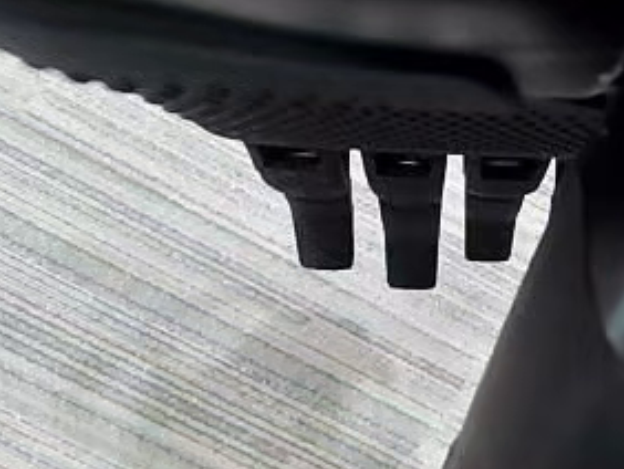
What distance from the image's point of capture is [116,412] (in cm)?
57.1

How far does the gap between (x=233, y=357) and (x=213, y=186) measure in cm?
15.4

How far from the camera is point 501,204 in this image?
6.06 inches

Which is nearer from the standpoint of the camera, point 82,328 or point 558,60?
point 558,60

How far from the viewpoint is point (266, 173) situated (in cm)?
12.6

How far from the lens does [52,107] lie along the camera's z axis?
0.664 metres

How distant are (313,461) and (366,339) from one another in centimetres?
11.0

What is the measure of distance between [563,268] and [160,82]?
4.4 centimetres

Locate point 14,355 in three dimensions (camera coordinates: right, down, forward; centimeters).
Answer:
(-21.8, 9.4, 58.8)

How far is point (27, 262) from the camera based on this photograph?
61.5 cm

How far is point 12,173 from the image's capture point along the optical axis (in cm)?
64.2

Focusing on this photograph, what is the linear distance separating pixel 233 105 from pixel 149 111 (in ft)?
1.987

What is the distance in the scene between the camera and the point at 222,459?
0.557 m

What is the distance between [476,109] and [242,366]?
1.758 ft

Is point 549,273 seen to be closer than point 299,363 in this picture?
Yes

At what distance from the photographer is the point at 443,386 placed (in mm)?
578

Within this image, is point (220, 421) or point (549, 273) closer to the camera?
point (549, 273)

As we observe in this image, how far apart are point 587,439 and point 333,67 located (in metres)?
0.041

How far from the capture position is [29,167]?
0.644 metres

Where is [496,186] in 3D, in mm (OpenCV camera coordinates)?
(37, -10, 133)

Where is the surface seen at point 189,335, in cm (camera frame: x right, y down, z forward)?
(-9.6, 8.3, 59.2)
